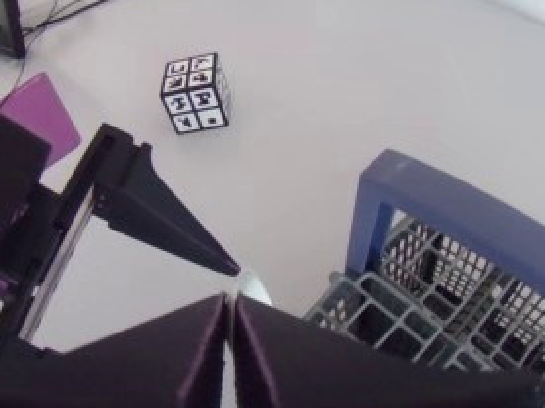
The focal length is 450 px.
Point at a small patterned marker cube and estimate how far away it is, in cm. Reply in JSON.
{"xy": [197, 91], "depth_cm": 44.9}
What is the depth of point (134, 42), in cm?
66.3
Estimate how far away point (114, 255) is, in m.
0.41
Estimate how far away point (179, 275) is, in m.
0.38
